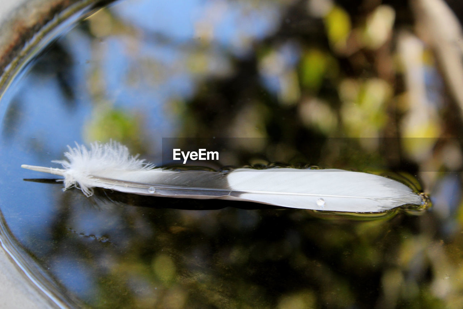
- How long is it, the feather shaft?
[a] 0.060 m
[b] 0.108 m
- [b] 0.108 m
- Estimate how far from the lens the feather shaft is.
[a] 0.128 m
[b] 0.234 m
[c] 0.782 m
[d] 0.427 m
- [a] 0.128 m
